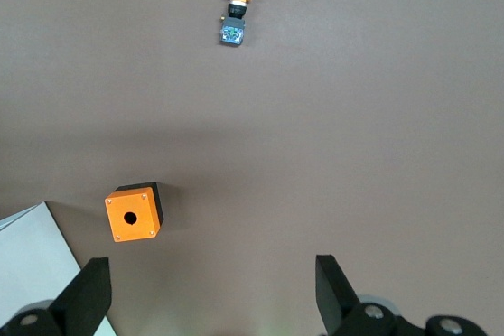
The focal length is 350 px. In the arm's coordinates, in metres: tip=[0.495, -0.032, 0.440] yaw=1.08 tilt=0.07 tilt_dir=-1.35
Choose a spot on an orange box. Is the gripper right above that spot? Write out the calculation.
Orange box: at (132, 206)
Spot straight below the gripper: (241, 127)
Error right in the picture ≈ -0.177 m
Error up in the picture ≈ -0.122 m
Picture right, in the arm's axes = (cos(yaw), sin(yaw)) = (cos(1.08), sin(1.08)) = (0.471, 0.882)
Picture up, in the arm's axes = (-sin(yaw), cos(yaw)) = (-0.882, 0.471)
Move = error right × picture right + error up × picture up = -0.177 × (0.471, 0.882) + (-0.122) × (-0.882, 0.471) = (0.024, -0.214) m
Target = tip + move = (0.495, -0.032) + (0.024, -0.214) = (0.519, -0.246) m
Distance to move = √(0.024² + (-0.214)²) = 0.215 m
Lined up (within 0.02 m)? 0.215 ≥ 0.02, so no
